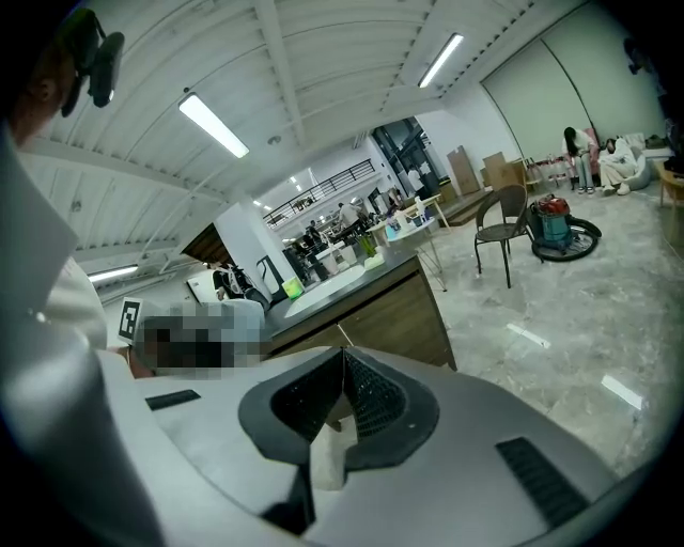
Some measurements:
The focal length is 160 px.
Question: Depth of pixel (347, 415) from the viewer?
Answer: Measured from the camera, pixel (347, 415) is 0.673 m away.

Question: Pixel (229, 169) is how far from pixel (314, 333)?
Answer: A straight line from pixel (314, 333) to pixel (229, 169) would be 3.122 m long.

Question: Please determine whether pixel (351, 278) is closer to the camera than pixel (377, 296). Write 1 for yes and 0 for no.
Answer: 0

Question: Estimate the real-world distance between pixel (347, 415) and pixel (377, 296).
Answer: A straight line from pixel (347, 415) to pixel (377, 296) would be 0.689 m long.

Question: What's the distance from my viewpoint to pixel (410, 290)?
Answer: The photo places pixel (410, 290) at a depth of 0.600 m.

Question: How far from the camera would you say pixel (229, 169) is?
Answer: The camera is separated from pixel (229, 169) by 2.179 m.

